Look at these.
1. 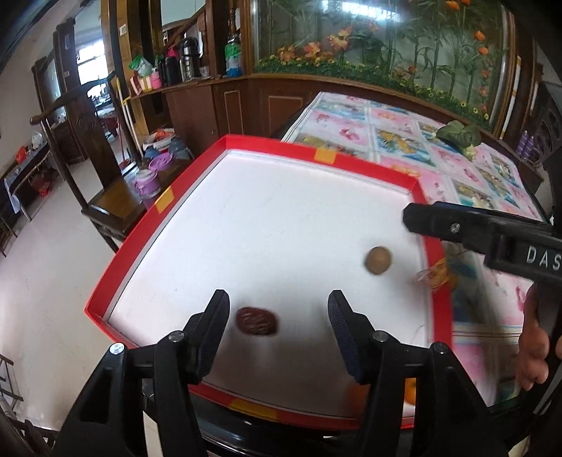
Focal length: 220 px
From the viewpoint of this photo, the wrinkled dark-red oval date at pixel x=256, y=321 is 12.6 centimetres away.
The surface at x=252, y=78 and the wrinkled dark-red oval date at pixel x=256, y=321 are 148.2 centimetres apart.
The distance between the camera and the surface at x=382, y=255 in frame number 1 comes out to 15.5 centimetres.
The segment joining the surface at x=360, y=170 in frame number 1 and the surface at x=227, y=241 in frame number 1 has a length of 18.1 centimetres.
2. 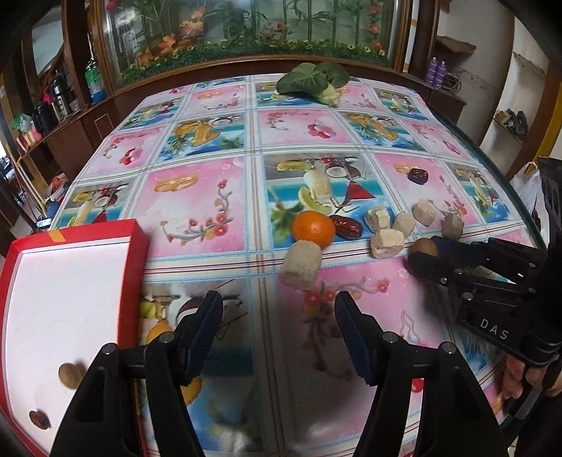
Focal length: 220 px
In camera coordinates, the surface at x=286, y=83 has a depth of 33.9 centimetres.
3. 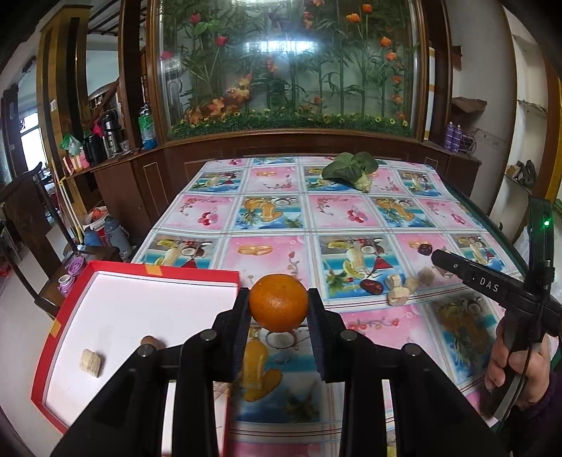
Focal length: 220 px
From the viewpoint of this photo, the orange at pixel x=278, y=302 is 9.9 centimetres away.
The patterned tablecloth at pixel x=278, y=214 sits 41.2 centimetres from the camera.
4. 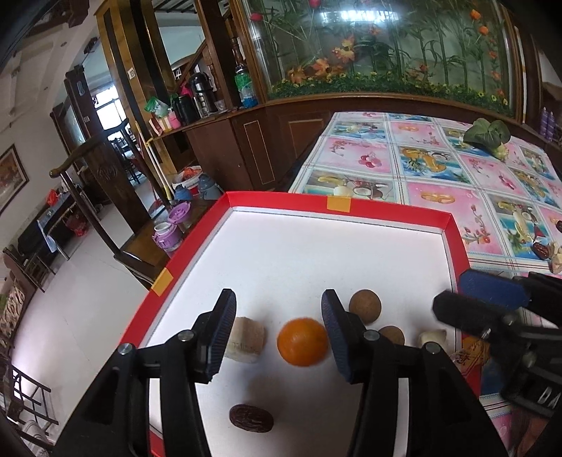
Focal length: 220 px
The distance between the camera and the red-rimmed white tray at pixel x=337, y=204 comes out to 21.6 centimetres.
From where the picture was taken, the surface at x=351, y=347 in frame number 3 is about 6.9 centimetres away.
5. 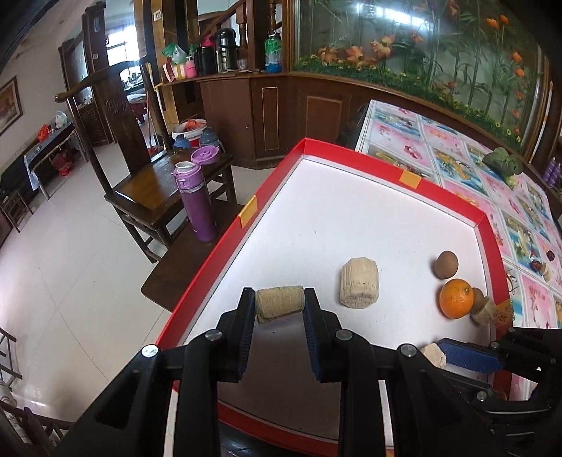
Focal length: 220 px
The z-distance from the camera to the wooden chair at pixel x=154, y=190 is 67.6 centimetres.
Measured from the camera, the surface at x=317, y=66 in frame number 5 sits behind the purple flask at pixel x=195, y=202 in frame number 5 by 58.9 centimetres.
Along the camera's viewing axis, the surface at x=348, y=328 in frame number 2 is 8.9 centimetres out.
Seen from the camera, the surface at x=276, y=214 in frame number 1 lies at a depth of 20.5 centimetres.
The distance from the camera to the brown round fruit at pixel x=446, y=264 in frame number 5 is 13.7 centimetres.
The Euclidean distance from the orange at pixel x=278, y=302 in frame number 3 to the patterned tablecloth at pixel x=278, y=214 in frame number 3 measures 32.2 centimetres.
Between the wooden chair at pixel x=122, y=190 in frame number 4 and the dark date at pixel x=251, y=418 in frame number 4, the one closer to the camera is the dark date.
